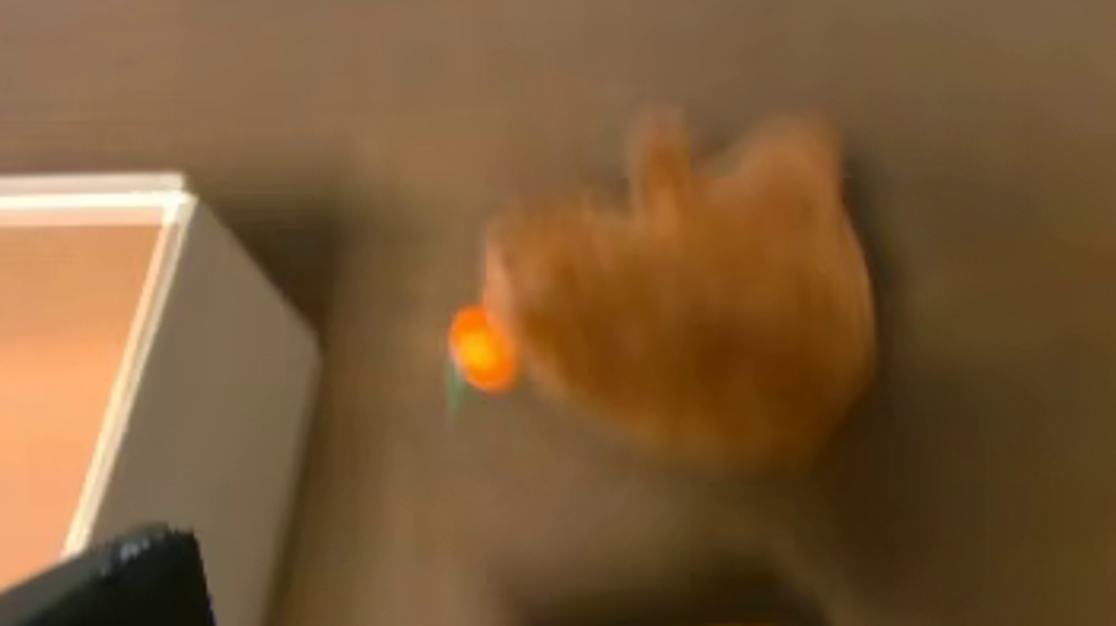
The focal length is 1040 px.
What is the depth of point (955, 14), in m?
0.418
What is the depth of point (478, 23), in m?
0.432
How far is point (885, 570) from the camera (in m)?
0.307
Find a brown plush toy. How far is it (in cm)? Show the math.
Location: (678, 303)
Edge pixels: (484, 293), (869, 293)
Apparent size = 869 - 484 = 385 px
True size ~ 10.9 cm
Depth = focal length * true size / apparent size = 1040 * 10.9 / 385 = 29.4 cm
